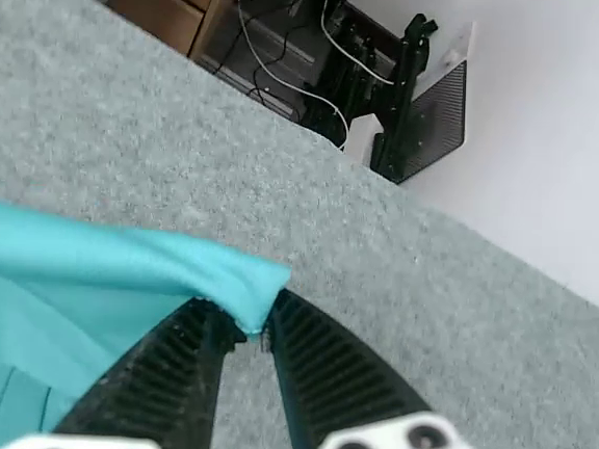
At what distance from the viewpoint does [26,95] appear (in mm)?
270

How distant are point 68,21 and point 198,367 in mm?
286

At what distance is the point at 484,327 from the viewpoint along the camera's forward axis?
0.366m

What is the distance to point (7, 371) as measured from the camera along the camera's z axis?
193 millimetres

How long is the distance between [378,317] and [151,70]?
8.93 inches

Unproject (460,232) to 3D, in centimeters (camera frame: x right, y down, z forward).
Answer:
(13.3, 0.6, 39.5)

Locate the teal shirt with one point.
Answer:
[235,282]

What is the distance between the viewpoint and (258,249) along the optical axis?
0.302m

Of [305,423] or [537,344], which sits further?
[537,344]

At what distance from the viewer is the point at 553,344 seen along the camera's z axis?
0.394m

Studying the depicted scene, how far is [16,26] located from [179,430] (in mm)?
296

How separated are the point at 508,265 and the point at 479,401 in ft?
0.402

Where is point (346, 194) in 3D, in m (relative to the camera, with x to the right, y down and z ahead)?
(0.035, -0.022, 0.353)

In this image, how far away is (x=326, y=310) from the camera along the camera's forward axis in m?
0.309

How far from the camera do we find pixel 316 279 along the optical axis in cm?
31.5

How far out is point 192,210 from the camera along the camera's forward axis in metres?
0.292

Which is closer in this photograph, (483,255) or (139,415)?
(139,415)

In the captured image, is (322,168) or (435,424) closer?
(435,424)
